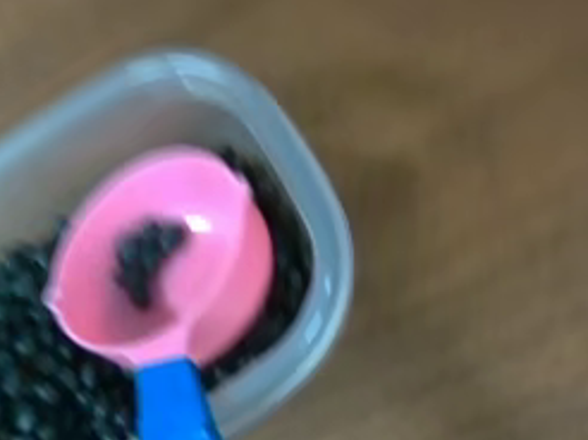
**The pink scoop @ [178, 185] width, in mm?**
Around 73 mm, I'd say.

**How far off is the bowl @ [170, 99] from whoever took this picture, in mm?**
The camera is 252 mm from the bowl @ [170, 99].

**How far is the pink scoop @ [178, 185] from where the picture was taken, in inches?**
10.6 in or so.

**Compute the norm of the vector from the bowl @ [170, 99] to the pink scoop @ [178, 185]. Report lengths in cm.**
Somewhere around 3.1 cm.

